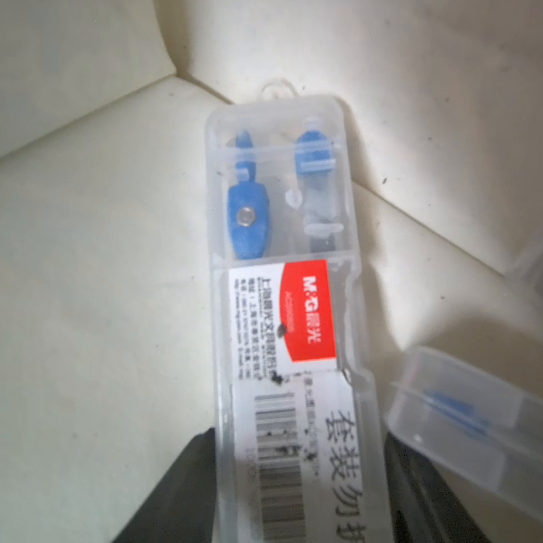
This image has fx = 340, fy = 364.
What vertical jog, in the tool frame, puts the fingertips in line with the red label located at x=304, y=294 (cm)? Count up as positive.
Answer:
3.9
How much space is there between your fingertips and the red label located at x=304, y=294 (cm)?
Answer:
4.2
